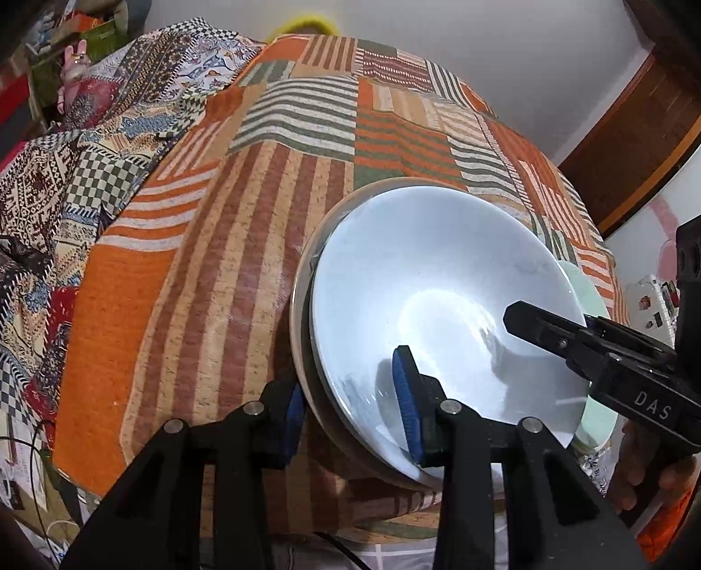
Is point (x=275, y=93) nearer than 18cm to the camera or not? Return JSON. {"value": false}
